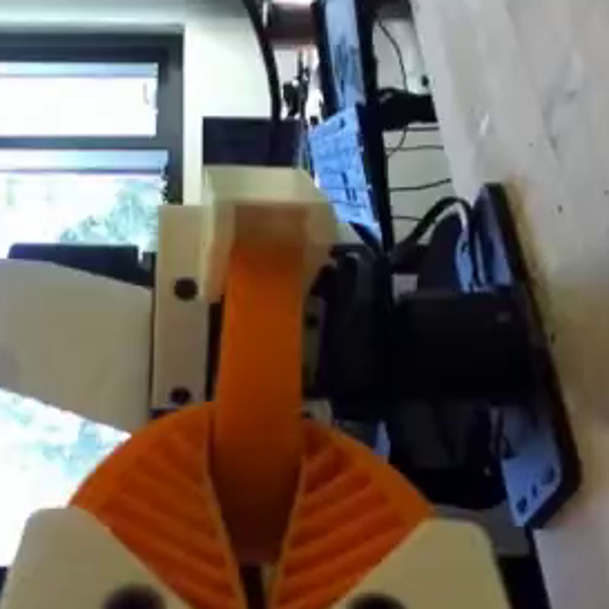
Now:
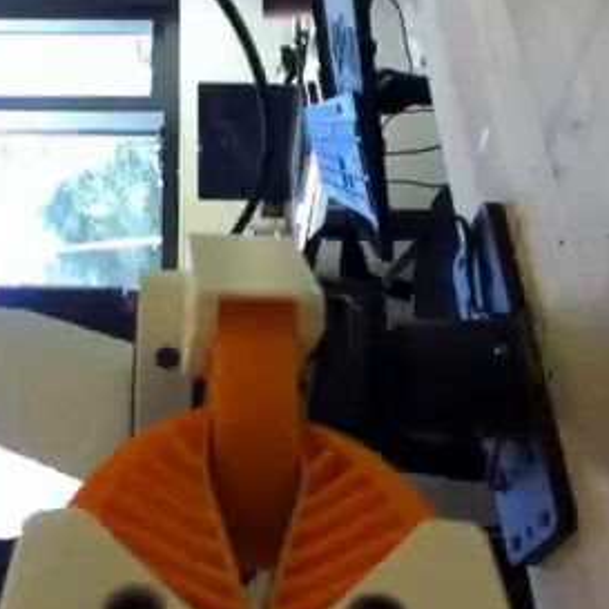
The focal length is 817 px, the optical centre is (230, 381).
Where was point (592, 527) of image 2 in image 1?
[596, 478]
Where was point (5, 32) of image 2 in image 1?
[13, 74]
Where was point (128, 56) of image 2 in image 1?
[133, 99]
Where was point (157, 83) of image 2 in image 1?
[161, 123]
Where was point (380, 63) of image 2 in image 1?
[381, 82]
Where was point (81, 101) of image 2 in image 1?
[86, 140]
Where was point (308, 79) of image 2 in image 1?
[310, 112]
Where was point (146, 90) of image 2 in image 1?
[150, 129]
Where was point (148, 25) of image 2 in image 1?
[153, 68]
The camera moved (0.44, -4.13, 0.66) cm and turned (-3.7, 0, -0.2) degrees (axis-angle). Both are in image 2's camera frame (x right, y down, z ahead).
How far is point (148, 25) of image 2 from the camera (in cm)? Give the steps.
Same point in image 1: (153, 68)
Lens distortion: small
With the camera's turn undone = (153, 68) rotated by (3.7, 0, 0.2) degrees = (152, 6)
Shift in y = 6 - 25 = -19 px
Pixels from centre = 6 - 381 = -375 px
Depth = (focal length * move down - pixels from centre * move ahead) / shift = (817 * (-4.13) - (-375) * 0.66) / (-19) = (-3374.21 - (-247.5)) / (-19) = -3126.71 / (-19) = 164.6 cm
